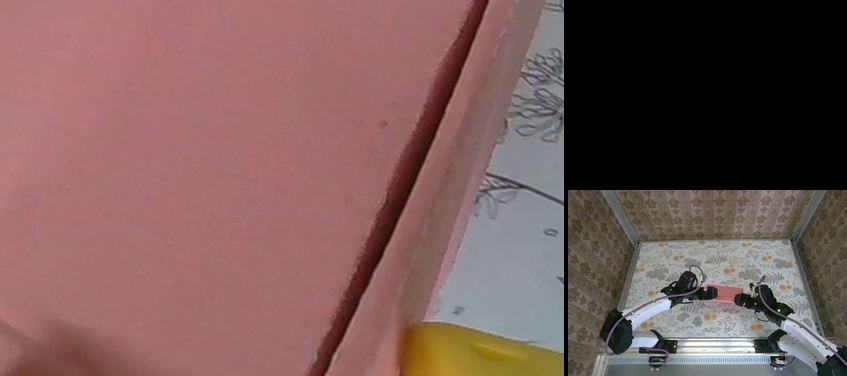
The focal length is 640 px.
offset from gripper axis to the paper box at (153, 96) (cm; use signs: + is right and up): (-0.8, +2.2)
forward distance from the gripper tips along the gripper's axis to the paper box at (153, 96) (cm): 4.4
